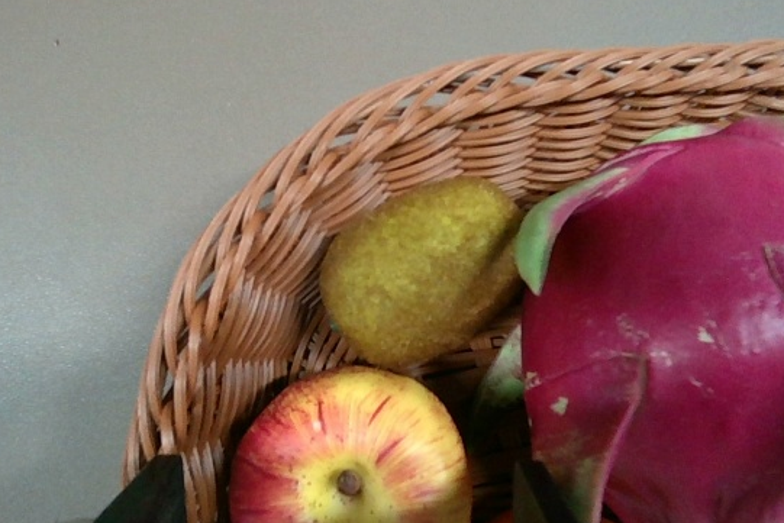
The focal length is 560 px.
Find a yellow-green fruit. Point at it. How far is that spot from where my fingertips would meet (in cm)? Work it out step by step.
Where the fingertips would meet: at (350, 492), depth ≈ 16.4 cm
Yellow-green fruit: at (418, 268), depth ≈ 15.8 cm
Forward = object depth − fingertip depth = 15.8 − 16.4 = -0.6 cm
Right of the fingertips ≈ 1.9 cm
Down from the fingertips ≈ -6.5 cm
Distance = √(forward² + right² + down²) = √((-0.6)² + 1.9² + (-6.5)²) = 6.8 cm
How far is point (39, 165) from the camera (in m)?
0.209
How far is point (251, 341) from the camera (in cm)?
17.1
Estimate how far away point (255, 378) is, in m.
0.180
